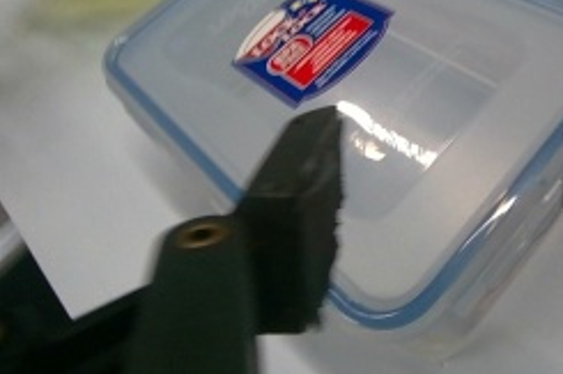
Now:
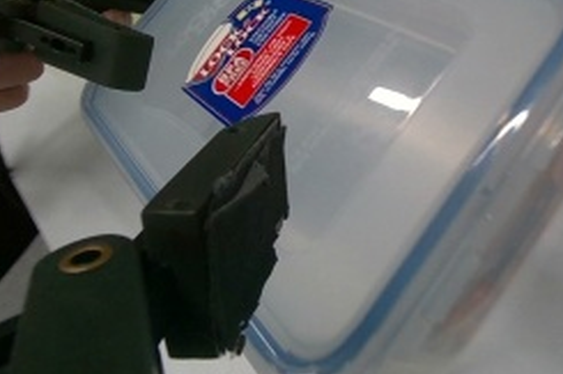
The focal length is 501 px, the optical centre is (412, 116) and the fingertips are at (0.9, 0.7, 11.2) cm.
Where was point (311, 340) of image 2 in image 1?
[379, 296]
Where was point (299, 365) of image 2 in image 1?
[370, 314]
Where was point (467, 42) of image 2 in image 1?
[518, 64]
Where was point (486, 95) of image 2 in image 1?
[534, 111]
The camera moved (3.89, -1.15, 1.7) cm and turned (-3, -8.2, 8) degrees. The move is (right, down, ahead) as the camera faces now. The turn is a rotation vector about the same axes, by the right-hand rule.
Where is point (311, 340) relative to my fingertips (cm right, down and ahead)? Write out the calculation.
In image 1: (379, 296)
Lens distortion: small
With the camera's turn undone = (379, 296) rotated by (3, 8.2, -8) degrees = (474, 265)
Shift in x = 474 - 311 = 163 px
Pixels from centre = 474 - 412 = 62 px
Depth = (focal length * move right - pixels from centre * move ahead) / shift = (501 * 3.89 - 62 * 1.7) / 163 = (1948.89 - 105.4) / 163 = 1843.49 / 163 = 11.3 cm
Right of the camera = (x - centre x) * depth / focal length = (311 - 412) * 11.3 / 501 = -2.3 cm
Down from the camera = (y - centre y) * depth / focal length = (340 - 116) * 11.3 / 501 = 5.1 cm
From the fingertips = (right, down, depth) - fingertips = (-2.3, 5.1, 11.3) - (0.9, 0.7, 11.2) = (-3.2, 4.4, 0.1) cm
Would closing now pinch that exact spot? no
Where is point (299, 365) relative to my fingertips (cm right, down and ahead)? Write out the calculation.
In image 1: (370, 314)
Lens distortion: small
With the camera's turn undone = (370, 314) rotated by (3, 8.2, -8) degrees = (467, 284)
Shift in x = 467 - 299 = 168 px
Pixels from centre = 467 - 412 = 55 px
Depth = (focal length * move right - pixels from centre * move ahead) / shift = (501 * 3.89 - 55 * 1.7) / 168 = (1948.89 - 93.5) / 168 = 1855.39 / 168 = 11.0 cm
Right of the camera = (x - centre x) * depth / focal length = (299 - 412) * 11.0 / 501 = -2.5 cm
Down from the camera = (y - centre y) * depth / focal length = (365 - 116) * 11.0 / 501 = 5.5 cm
From the fingertips = (right, down, depth) - fingertips = (-2.5, 5.5, 11.0) - (0.9, 0.7, 11.2) = (-3.4, 4.8, -0.2) cm
Would closing now pinch that exact spot? no
